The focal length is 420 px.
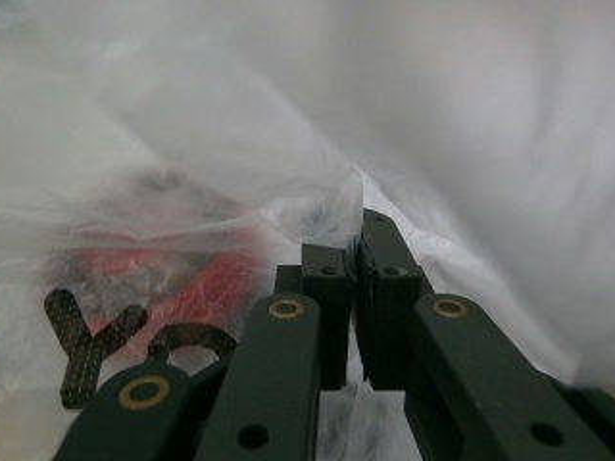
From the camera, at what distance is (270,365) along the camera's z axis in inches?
2.39

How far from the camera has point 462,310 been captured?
72mm

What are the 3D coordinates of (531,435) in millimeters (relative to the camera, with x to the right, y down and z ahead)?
(26, 24, 48)

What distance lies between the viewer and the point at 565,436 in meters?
0.047

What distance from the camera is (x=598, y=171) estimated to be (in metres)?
0.199

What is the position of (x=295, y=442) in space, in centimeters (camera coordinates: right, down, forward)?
(-0.1, 2.4, 4.8)

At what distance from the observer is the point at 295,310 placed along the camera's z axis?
7.5cm

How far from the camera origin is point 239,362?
60mm

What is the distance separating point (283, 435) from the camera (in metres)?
0.049

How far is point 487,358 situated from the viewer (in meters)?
0.061

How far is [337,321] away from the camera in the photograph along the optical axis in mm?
84
